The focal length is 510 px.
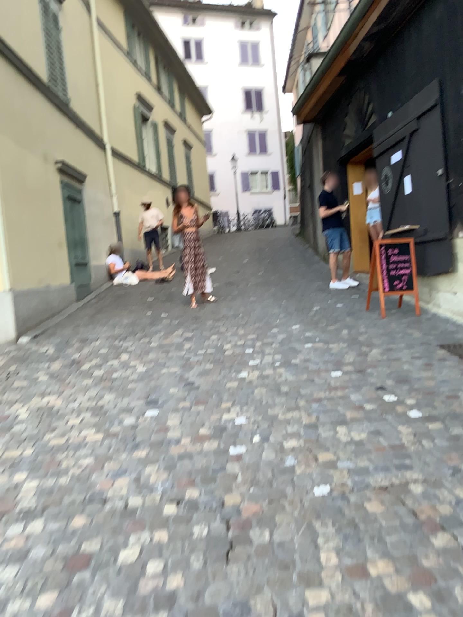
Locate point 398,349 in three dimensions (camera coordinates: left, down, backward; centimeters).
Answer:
(-158, 45, -484)

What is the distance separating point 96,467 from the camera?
2.96 meters

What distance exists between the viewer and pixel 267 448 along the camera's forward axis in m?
3.06

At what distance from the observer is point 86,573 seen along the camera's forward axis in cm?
207

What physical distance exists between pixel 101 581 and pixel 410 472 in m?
1.60

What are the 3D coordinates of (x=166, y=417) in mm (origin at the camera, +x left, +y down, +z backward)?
(454, 817, -3631)

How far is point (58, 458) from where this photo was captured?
10.2 ft

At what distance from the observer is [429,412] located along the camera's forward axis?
3.41 metres

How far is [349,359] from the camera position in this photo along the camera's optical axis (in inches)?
184

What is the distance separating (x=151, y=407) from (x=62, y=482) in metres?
1.08

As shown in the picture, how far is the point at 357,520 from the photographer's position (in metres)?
2.30

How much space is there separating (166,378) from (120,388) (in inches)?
16.1

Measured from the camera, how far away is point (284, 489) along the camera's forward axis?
260 centimetres

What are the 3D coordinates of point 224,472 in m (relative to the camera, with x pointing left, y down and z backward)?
(0.03, 0.94, -2.81)

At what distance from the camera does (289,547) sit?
7.06ft

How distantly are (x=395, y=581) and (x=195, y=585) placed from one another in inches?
29.6

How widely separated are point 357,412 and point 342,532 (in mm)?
1355
